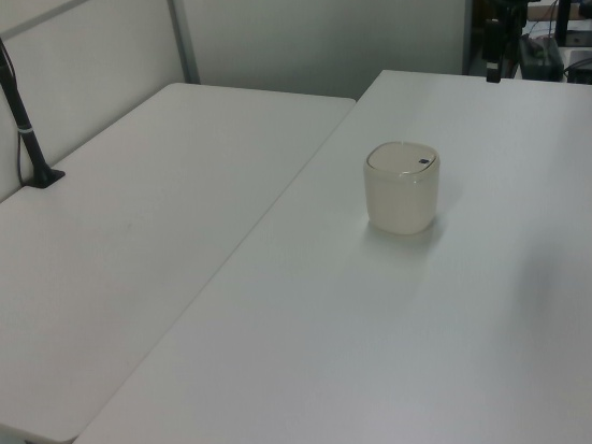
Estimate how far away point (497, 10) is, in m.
0.960
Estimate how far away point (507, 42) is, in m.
0.978
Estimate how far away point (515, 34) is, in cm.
105.4
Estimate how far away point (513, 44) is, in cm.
106.4
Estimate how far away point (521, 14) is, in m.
0.994
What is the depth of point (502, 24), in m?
0.942
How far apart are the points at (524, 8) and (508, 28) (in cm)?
8.5
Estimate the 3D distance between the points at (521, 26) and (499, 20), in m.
0.098
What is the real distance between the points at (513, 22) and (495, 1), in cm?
4.4
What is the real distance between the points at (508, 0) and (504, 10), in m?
0.015
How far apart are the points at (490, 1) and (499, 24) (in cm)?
4.6
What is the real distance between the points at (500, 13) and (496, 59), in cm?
6.6
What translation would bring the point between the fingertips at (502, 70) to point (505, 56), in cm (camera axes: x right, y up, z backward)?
1.2, 3.1, -3.0
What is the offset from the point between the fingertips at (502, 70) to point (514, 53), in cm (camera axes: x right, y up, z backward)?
2.4, 3.3, -2.0
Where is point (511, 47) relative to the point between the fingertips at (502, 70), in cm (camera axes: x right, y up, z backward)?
2.0, 4.1, -1.6
